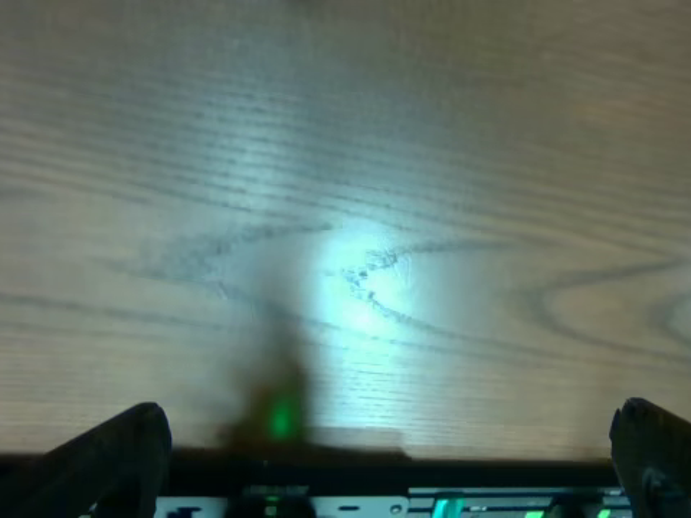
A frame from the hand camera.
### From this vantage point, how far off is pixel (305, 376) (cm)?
30.9

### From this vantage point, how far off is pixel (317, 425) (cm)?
33.5

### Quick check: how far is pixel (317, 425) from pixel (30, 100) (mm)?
250

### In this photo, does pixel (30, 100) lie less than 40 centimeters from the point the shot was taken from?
yes

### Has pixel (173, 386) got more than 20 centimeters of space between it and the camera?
yes

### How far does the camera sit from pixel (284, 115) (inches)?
8.7

